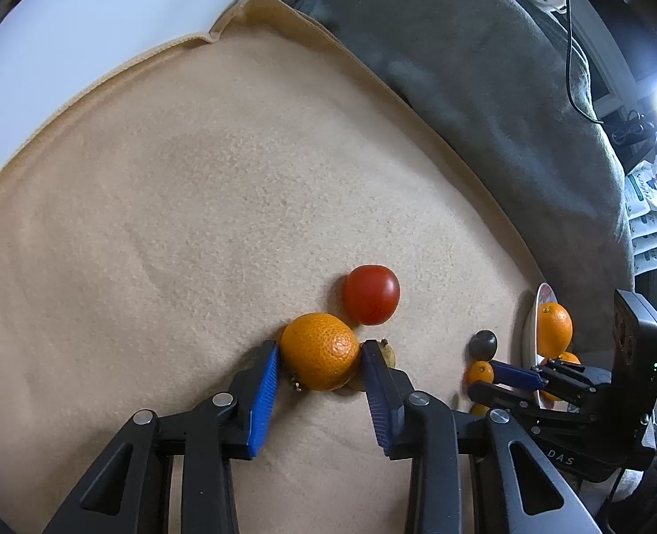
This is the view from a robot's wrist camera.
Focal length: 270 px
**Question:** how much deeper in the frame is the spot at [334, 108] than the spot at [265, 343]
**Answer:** By about 83 millimetres.

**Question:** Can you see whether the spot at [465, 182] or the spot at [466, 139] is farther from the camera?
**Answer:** The spot at [465, 182] is the more distant one.

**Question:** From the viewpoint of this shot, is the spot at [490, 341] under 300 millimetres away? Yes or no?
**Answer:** Yes

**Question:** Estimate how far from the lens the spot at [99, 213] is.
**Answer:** Roughly 93 millimetres.

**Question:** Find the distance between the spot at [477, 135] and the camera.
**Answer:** Depth: 213 millimetres.

